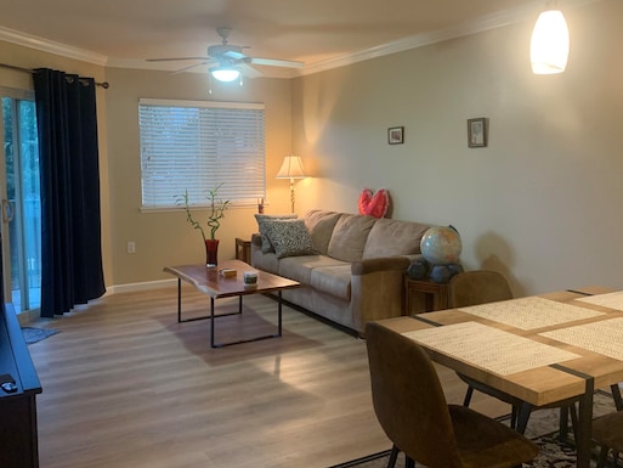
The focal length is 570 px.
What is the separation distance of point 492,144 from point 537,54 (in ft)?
7.45

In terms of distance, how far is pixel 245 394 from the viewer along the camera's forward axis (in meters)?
3.50

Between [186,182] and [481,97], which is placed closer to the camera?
[481,97]

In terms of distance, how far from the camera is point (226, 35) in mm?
4655

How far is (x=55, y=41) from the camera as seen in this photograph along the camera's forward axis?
4968 millimetres

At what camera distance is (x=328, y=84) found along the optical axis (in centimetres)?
622

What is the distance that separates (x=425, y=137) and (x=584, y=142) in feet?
5.01

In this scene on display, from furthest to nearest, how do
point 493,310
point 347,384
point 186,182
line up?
point 186,182 > point 347,384 > point 493,310

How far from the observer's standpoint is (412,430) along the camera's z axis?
1890 millimetres

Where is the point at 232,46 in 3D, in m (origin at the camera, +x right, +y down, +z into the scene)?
(-0.64, -1.51, 4.56)

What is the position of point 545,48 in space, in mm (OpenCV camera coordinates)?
(870, -690, 2120)

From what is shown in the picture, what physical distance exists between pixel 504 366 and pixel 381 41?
395 centimetres

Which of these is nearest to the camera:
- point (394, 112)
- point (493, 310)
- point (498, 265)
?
point (493, 310)

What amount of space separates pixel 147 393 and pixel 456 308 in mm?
1966

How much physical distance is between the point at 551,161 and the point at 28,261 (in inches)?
174

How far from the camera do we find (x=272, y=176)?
692cm

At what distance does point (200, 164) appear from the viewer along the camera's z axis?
6.48 metres

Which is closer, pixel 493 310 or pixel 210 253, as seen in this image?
pixel 493 310

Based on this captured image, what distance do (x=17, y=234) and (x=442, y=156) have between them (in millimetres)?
3737

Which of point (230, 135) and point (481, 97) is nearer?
point (481, 97)

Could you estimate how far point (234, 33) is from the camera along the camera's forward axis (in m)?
4.73

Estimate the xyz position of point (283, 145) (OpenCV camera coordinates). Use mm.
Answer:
(-341, -1082, 6944)

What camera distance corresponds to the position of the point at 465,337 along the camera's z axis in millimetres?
2158
